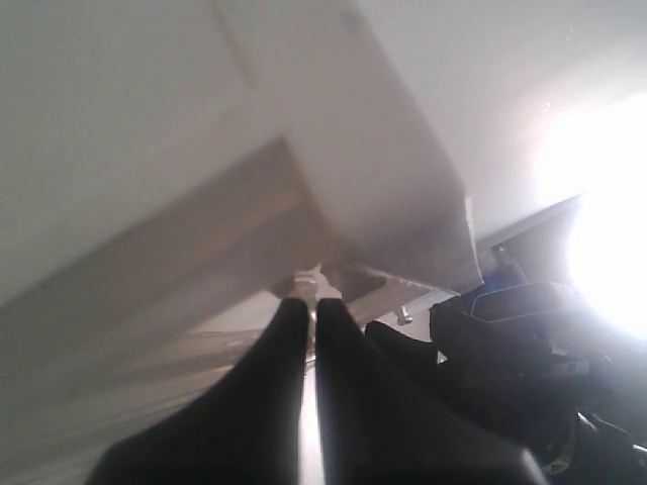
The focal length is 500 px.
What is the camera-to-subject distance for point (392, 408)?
0.227 ft

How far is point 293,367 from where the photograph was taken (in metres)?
0.09

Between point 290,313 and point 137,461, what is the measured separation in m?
0.06

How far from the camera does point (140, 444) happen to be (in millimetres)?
57

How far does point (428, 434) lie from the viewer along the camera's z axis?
61mm

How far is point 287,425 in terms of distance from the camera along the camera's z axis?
0.206 feet

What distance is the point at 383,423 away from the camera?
2.53 inches

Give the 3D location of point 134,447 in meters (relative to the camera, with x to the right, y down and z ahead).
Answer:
(-0.021, 0.026, 0.057)

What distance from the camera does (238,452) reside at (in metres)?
0.05

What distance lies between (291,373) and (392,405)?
21mm

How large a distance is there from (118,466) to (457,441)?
0.123 ft

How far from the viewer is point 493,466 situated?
0.05m

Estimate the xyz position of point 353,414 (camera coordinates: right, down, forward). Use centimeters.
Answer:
(0.4, 2.7, 7.0)

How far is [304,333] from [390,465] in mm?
50

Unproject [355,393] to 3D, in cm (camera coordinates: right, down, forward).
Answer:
(0.5, 2.6, 7.5)

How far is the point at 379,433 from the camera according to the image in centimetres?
6.1
